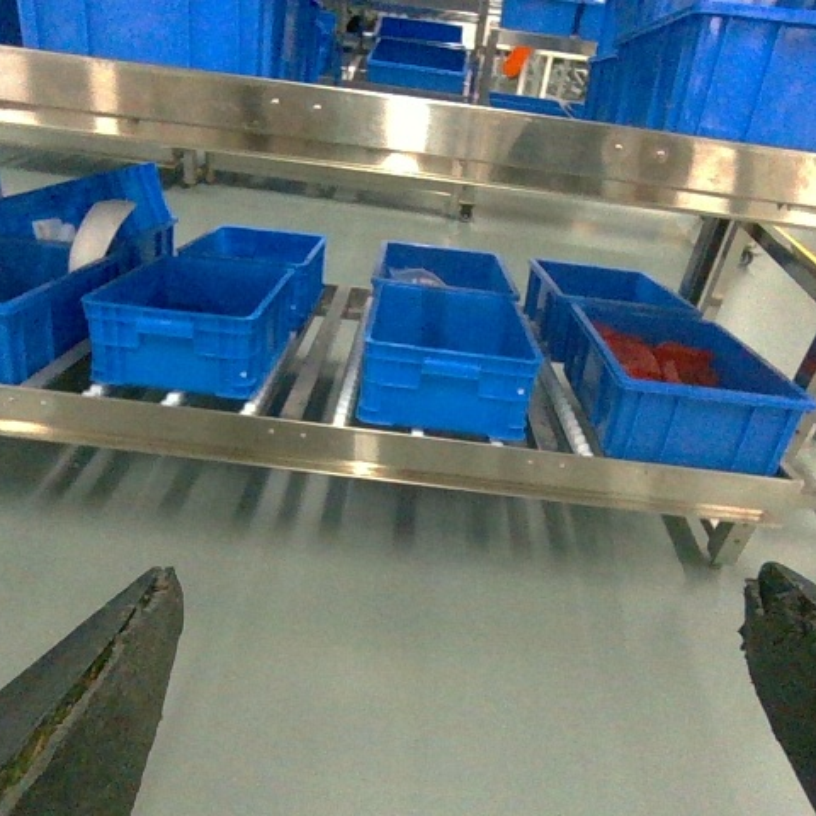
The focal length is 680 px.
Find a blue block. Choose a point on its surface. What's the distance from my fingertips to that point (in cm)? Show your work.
Where the fingertips would meet: at (452, 576), depth: about 10.1 cm
Blue block: at (451, 364), depth: about 120.8 cm
Forward = object depth - fingertip depth = 120.8 - 10.1 = 110.7 cm
Right of the fingertips: about 9.6 cm
Down from the fingertips: about -12.5 cm
Total distance = sqrt(forward^2 + right^2 + down^2) = sqrt(110.7^2 + 9.6^2 + (-12.5)^2) = 111.8 cm
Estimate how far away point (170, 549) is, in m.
1.42
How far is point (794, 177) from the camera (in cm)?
91.8
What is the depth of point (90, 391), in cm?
129.1
